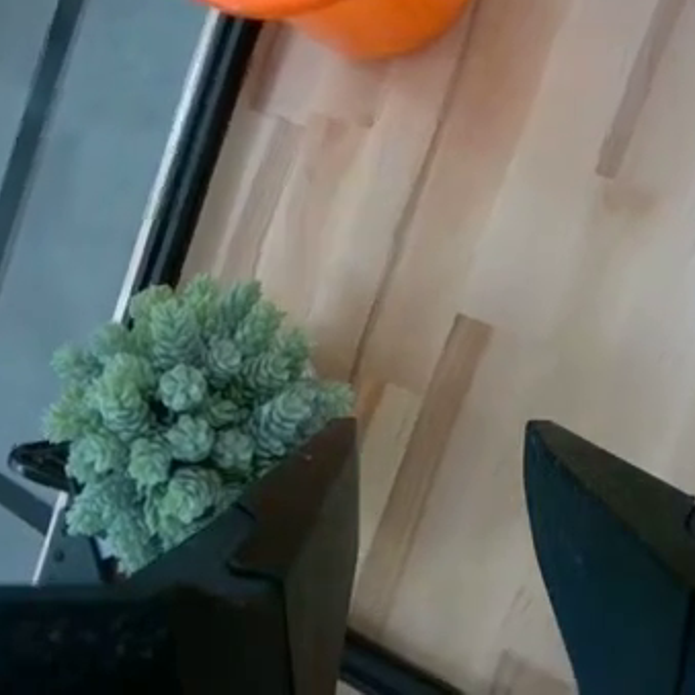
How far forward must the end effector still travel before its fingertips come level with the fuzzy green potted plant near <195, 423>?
Approx. 15.8 cm
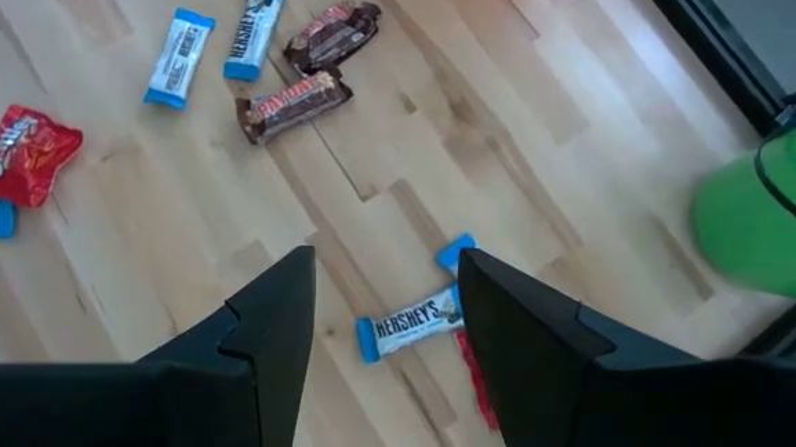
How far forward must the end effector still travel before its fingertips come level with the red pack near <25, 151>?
Approx. 23.4 cm
